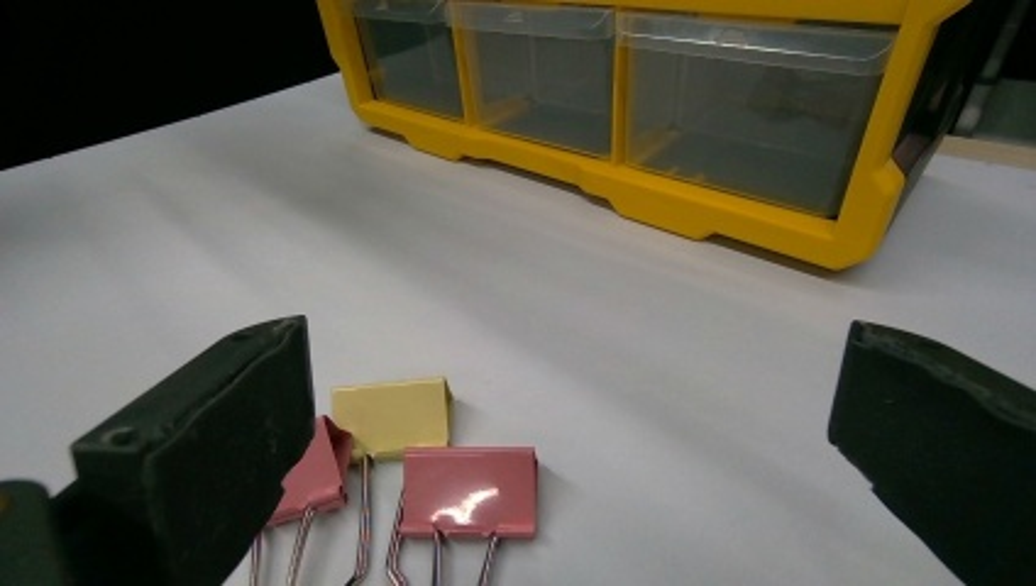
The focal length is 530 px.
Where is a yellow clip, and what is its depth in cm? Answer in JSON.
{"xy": [394, 413], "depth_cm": 18.8}
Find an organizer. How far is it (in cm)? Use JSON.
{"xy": [731, 115], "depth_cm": 24.9}
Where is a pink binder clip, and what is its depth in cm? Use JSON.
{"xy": [470, 484], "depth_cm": 16.5}
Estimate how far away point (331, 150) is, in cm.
43.0
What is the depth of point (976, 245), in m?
0.254
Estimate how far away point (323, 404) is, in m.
0.212
